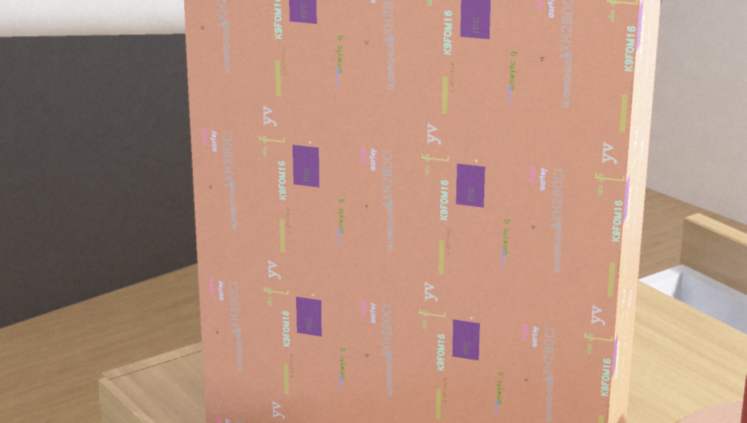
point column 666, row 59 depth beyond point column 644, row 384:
3701 mm
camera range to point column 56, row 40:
3520 mm
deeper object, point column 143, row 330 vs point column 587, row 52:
point column 143, row 330
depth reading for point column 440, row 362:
552 mm
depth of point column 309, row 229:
547 mm
